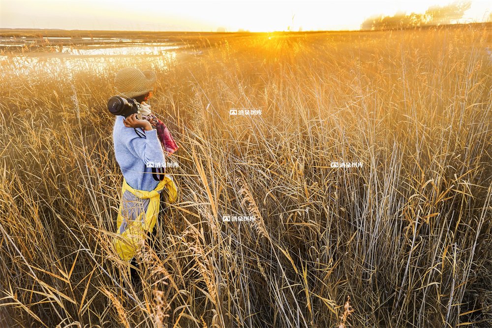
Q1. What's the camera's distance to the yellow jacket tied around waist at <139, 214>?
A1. The yellow jacket tied around waist at <139, 214> lies at roughly 234 centimeters from the camera.

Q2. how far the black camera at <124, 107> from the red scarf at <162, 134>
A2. The real-world distance between the black camera at <124, 107> and the red scarf at <162, 134> is approximately 44 centimeters.

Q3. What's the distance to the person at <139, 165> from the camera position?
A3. The camera sees the person at <139, 165> at a depth of 236 centimeters.

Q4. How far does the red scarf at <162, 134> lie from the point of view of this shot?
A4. The distance from the camera to the red scarf at <162, 134> is 250 centimeters.

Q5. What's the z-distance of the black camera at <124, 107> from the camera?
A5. From the look of it, the black camera at <124, 107> is 211 centimeters from the camera.

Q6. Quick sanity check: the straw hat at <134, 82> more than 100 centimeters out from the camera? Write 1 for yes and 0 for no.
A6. 1

